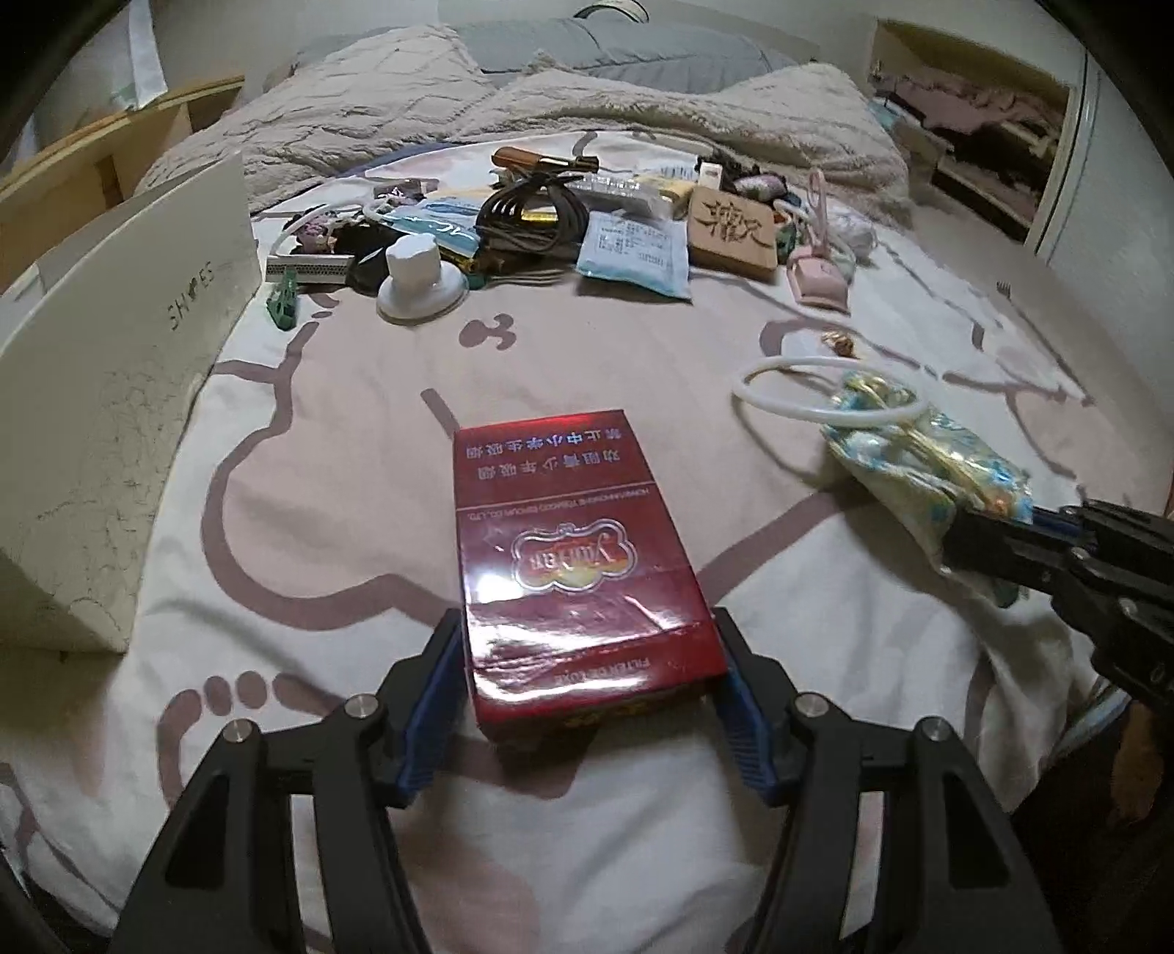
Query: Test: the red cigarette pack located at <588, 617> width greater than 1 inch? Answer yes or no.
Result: Yes
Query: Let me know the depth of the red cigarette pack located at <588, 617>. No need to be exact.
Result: Roughly 4 inches
